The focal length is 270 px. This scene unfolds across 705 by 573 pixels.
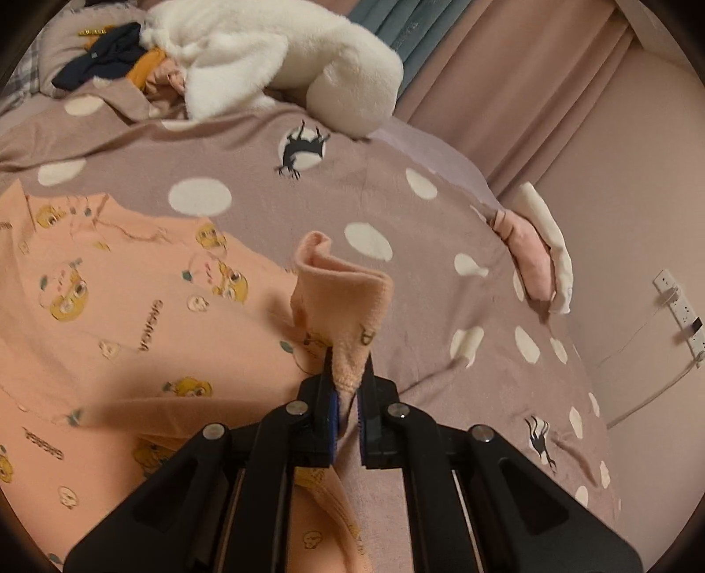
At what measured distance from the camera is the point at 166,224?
179 millimetres

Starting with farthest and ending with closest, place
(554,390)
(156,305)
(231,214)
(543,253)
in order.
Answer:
(543,253), (554,390), (231,214), (156,305)

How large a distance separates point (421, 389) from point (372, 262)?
0.486 ft

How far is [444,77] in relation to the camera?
32.53 inches

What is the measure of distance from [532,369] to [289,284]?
365 millimetres

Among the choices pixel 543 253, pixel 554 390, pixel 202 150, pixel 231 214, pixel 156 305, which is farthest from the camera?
pixel 543 253

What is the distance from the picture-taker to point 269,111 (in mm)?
306

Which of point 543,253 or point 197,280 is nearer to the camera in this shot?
point 197,280

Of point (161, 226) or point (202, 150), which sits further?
point (202, 150)

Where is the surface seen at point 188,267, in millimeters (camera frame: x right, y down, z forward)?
(-114, -15, 163)

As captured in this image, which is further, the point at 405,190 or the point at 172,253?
the point at 405,190

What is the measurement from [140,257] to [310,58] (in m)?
0.351

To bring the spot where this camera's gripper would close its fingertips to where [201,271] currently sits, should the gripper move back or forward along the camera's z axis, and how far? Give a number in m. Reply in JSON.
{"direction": "forward", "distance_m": 0.037}

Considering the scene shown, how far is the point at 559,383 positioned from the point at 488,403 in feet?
0.875

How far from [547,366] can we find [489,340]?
19.3 centimetres

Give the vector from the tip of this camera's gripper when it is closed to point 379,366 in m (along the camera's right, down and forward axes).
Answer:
(0.020, 0.025, 0.073)

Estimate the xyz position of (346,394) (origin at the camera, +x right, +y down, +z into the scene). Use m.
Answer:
(-0.002, 0.039, 0.094)

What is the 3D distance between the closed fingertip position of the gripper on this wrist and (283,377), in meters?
0.040

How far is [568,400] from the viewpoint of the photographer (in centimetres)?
33.7

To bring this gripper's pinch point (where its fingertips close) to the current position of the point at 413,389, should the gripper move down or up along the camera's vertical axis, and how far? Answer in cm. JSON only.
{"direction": "down", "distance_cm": 4.2}

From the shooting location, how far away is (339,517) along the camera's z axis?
0.102 meters

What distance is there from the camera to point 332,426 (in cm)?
7.5

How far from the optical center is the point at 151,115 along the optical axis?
0.224m

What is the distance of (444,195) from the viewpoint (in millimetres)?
437

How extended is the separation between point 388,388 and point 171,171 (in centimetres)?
29.5

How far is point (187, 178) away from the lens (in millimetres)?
230

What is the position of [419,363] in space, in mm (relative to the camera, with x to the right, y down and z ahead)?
(57, 64, 224)
